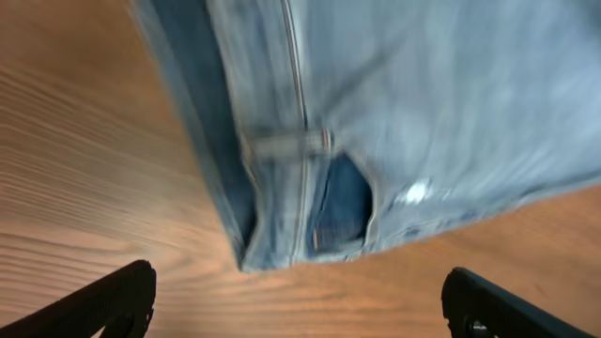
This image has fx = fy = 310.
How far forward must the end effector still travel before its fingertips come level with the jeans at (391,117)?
12.8 cm.

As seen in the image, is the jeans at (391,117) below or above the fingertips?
Above.

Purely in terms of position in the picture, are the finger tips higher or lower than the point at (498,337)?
Higher.

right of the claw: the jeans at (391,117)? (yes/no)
Yes.

